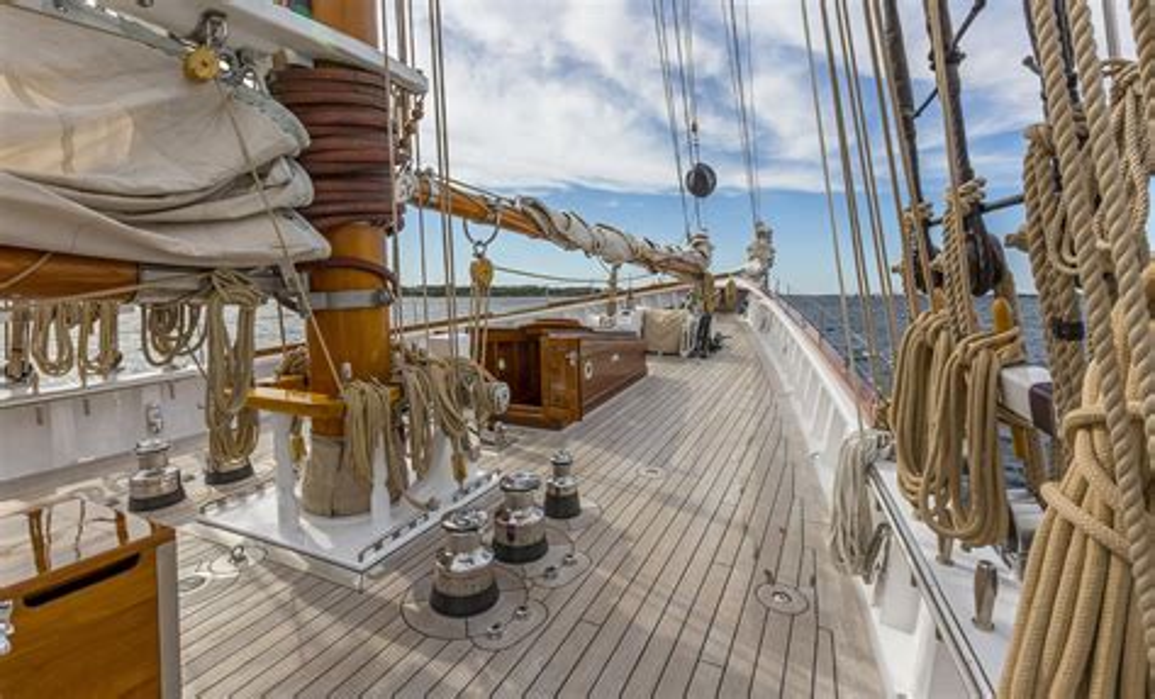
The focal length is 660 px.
| distance the spot at (327, 273) to the rigging rope at (856, 502) (feet) | 9.0 |
| measured distance the spot at (971, 261) to the spot at (45, 130) (feet) | 10.3 |
| the rigging rope at (856, 502) depth value (feet) | 9.8 |
| the spot at (327, 273) behind the spot at (971, 261) (depth) (feet) | 3.2 |
